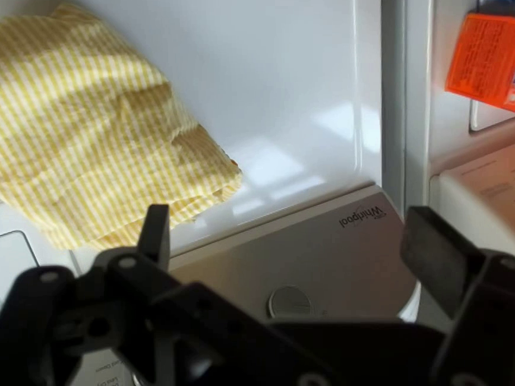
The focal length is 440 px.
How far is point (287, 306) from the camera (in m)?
0.487
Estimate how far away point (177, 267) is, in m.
0.529
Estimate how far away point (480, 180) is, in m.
0.596
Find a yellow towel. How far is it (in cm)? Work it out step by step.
Pixel: (54, 113)
Endpoints: (21, 211), (149, 64)
Span in the image = √((149 − 21)² + (211 − 64)²) = 195 px
True span ≈ 17.5 cm
Distance = focal length × true span ÷ span in the image = 440 × 17.5 ÷ 195 = 39.5 cm
